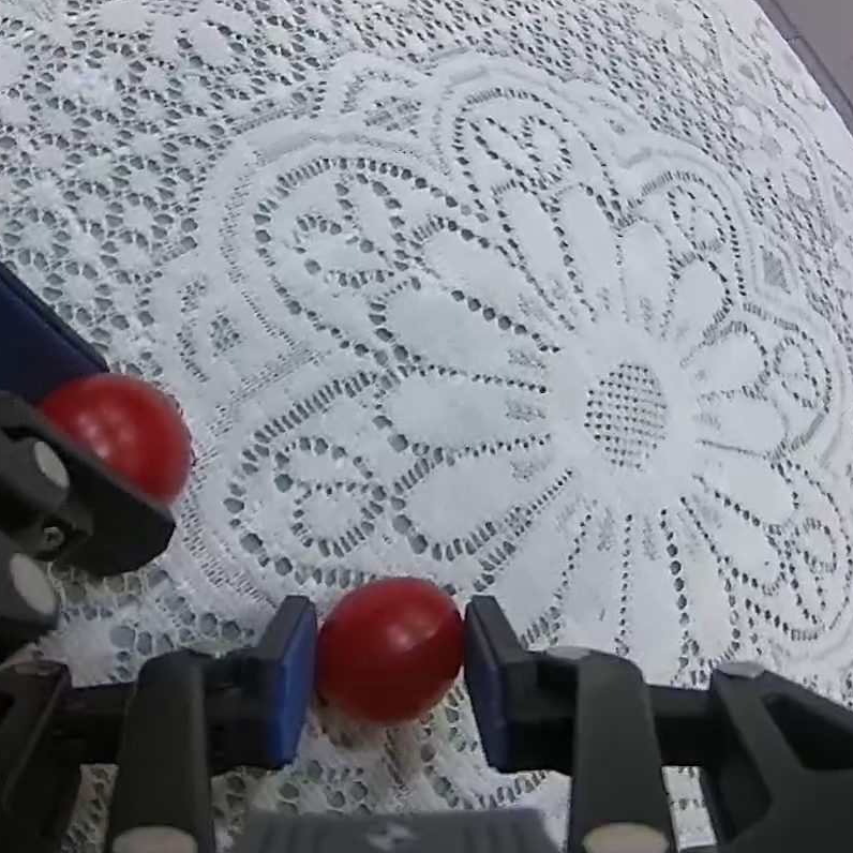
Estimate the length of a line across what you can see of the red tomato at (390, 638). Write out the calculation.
True size: about 2.8 cm
Edges: (390, 579), (390, 723)
Apparent size = 723 - 579 = 144 px
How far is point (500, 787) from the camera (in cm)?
18.0
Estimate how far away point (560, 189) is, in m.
0.247
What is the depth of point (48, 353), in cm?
14.1
